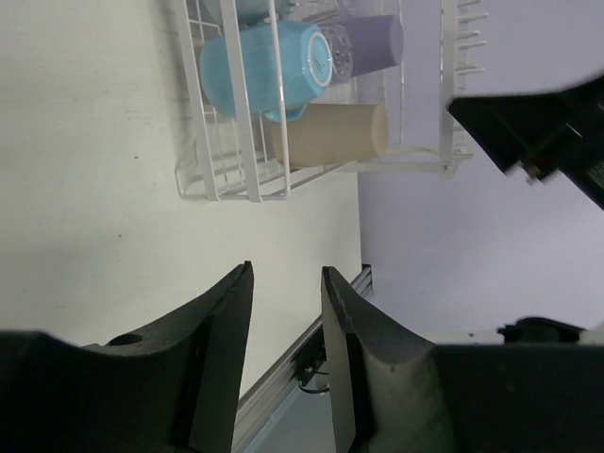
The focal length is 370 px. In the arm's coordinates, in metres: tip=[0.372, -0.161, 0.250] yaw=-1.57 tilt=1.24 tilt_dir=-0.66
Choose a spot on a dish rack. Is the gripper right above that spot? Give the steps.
Dish rack: pixel (229, 164)
Going straight down, the gripper lands at: (9, 244)
Error right in the picture ≈ 0.238 m
Error up in the picture ≈ 0.088 m
Picture right, in the arm's axes = (cos(yaw), sin(yaw)) = (cos(-1.57), sin(-1.57)) = (0.001, -1.000)
Picture up, in the arm's axes = (-sin(yaw), cos(yaw)) = (1.000, 0.001)
Move = error right × picture right + error up × picture up = 0.238 × (0.001, -1.000) + 0.088 × (1.000, 0.001) = (0.088, -0.238) m
New position = tip + move = (0.372, -0.161) + (0.088, -0.238) = (0.460, -0.399) m
Distance to move = √(0.088² + (-0.238)²) = 0.254 m
Lined up (within 0.02 m)? 0.254 ≥ 0.02, so no
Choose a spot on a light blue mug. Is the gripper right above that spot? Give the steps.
Light blue mug: pixel (307, 63)
Going straight down, the gripper lands at: (9, 244)
Error right in the picture ≈ 0.157 m
Error up in the picture ≈ 0.156 m
Picture right, in the arm's axes = (cos(yaw), sin(yaw)) = (cos(-1.57), sin(-1.57)) = (0.001, -1.000)
Picture up, in the arm's axes = (-sin(yaw), cos(yaw)) = (1.000, 0.001)
Move = error right × picture right + error up × picture up = 0.157 × (0.001, -1.000) + 0.156 × (1.000, 0.001) = (0.156, -0.157) m
New position = tip + move = (0.372, -0.161) + (0.156, -0.157) = (0.528, -0.318) m
Distance to move = √(0.156² + (-0.157)²) = 0.221 m
Lined up (within 0.02 m)? 0.221 ≥ 0.02, so no
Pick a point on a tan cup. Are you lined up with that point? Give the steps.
Tan cup: pixel (332, 132)
Going straight down, the gripper lands at: (9, 244)
Error right in the picture ≈ 0.271 m
Error up in the picture ≈ 0.122 m
Picture right, in the arm's axes = (cos(yaw), sin(yaw)) = (cos(-1.57), sin(-1.57)) = (0.001, -1.000)
Picture up, in the arm's axes = (-sin(yaw), cos(yaw)) = (1.000, 0.001)
Move = error right × picture right + error up × picture up = 0.271 × (0.001, -1.000) + 0.122 × (1.000, 0.001) = (0.122, -0.271) m
New position = tip + move = (0.372, -0.161) + (0.122, -0.271) = (0.494, -0.432) m
Distance to move = √(0.122² + (-0.271)²) = 0.297 m
Lined up (within 0.02 m)? 0.297 ≥ 0.02, so no
